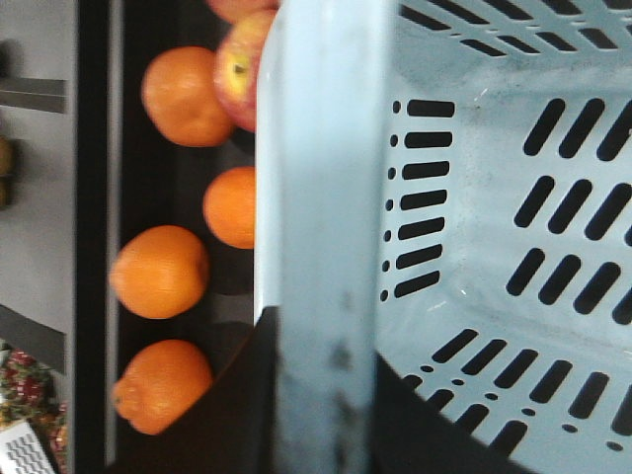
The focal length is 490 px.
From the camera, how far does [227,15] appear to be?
1.247 feet

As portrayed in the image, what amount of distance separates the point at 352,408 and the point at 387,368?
0.017 meters

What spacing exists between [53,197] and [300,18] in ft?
2.759

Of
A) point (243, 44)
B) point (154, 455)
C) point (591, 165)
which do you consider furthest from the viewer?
point (243, 44)

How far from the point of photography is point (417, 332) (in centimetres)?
28.0

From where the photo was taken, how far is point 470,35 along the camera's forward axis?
22.1 centimetres

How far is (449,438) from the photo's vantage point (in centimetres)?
6.7

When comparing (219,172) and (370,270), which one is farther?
(219,172)

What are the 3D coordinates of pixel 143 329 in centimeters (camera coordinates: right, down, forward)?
(-18.3, 12.7, 55.6)

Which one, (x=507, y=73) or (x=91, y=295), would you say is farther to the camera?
(x=91, y=295)

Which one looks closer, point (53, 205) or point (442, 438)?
point (442, 438)

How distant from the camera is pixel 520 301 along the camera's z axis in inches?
11.10

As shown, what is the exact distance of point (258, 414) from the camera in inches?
2.82

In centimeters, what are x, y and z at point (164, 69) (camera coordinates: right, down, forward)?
(-12.2, -12.7, 42.3)

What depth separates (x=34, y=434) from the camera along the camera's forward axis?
2.603ft

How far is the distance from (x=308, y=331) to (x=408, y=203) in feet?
0.674

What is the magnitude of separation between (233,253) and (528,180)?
1.019ft

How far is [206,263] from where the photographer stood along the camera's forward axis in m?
0.504

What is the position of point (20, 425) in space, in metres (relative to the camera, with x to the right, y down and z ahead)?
(-0.469, 0.342, 0.809)

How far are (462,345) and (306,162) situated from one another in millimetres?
235

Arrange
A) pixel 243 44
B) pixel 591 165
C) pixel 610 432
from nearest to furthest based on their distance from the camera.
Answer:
1. pixel 610 432
2. pixel 591 165
3. pixel 243 44

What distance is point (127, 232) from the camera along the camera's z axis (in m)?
0.531
